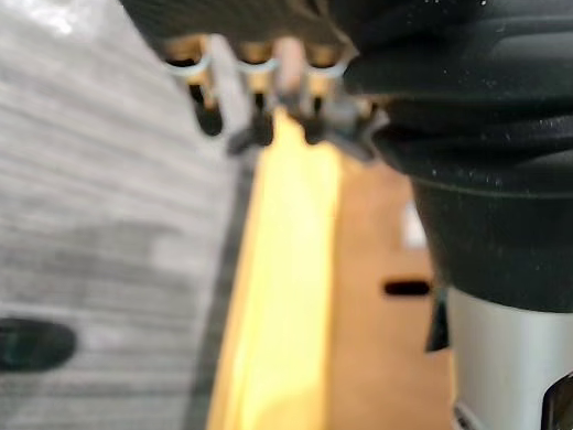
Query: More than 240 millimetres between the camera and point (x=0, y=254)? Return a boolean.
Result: true
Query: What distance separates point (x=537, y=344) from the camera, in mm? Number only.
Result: 61
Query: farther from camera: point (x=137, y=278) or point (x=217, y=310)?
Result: point (x=217, y=310)
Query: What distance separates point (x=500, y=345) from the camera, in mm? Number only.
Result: 65
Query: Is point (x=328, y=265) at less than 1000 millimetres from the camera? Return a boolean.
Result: true
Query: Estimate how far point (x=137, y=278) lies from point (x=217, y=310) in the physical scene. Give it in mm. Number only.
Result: 161
